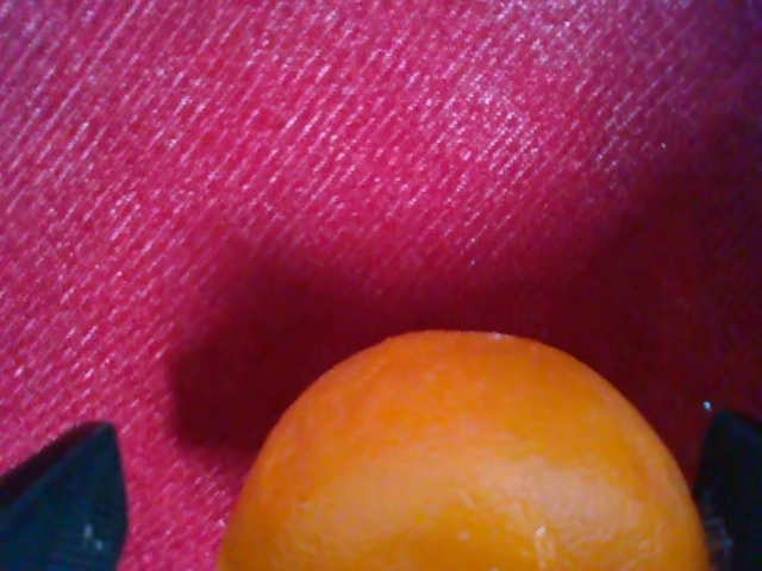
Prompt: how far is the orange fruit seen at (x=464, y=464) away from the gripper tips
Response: 3.4 cm.

